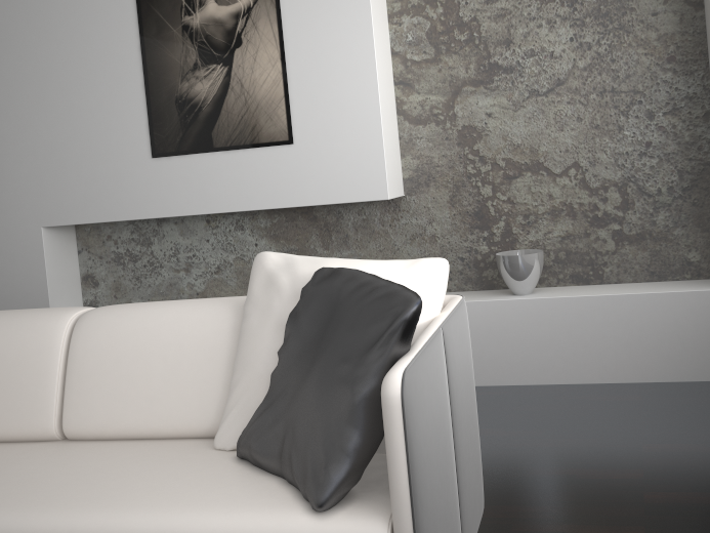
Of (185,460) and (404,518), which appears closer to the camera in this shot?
(404,518)

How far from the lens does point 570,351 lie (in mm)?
3967

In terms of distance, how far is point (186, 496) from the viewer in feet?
6.52

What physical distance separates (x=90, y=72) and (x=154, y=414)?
8.36ft

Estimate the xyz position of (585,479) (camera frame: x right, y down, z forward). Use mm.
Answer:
(726, 665, 2882)

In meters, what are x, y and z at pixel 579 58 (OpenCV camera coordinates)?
(1.03, -0.95, 4.04)

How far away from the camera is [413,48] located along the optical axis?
14.0 feet

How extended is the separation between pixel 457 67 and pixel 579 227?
95cm

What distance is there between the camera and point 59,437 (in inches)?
102

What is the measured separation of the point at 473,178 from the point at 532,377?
37.9 inches

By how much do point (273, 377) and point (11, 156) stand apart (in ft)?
9.98

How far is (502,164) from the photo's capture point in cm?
422

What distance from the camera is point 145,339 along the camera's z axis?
8.30 feet

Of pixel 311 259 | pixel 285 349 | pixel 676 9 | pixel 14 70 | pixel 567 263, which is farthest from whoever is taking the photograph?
pixel 14 70

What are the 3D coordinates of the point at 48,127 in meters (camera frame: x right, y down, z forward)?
(-1.56, -0.71, 4.60)

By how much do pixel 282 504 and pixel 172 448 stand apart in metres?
0.60

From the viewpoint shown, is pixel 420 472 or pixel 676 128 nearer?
pixel 420 472

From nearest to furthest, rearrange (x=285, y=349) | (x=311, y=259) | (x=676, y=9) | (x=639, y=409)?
1. (x=285, y=349)
2. (x=311, y=259)
3. (x=639, y=409)
4. (x=676, y=9)

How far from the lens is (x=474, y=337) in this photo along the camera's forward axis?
13.4 ft

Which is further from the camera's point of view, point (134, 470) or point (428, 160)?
point (428, 160)

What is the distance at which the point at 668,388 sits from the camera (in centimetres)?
376

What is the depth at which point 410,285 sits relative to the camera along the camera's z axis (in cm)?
227

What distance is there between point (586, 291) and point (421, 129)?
1090 mm
